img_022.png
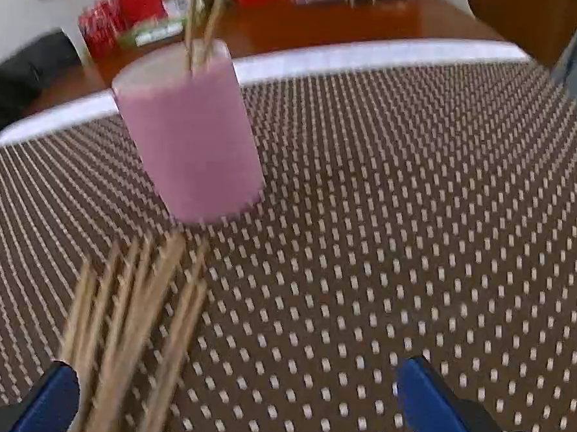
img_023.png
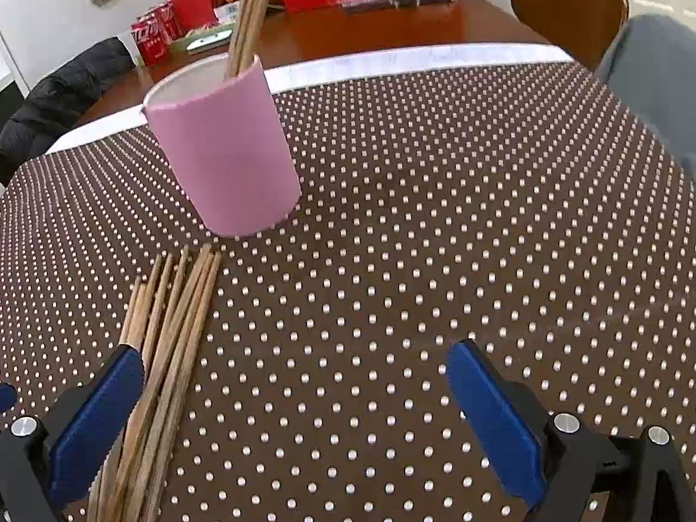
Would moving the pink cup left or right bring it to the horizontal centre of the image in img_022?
right
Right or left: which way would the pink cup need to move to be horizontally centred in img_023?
right
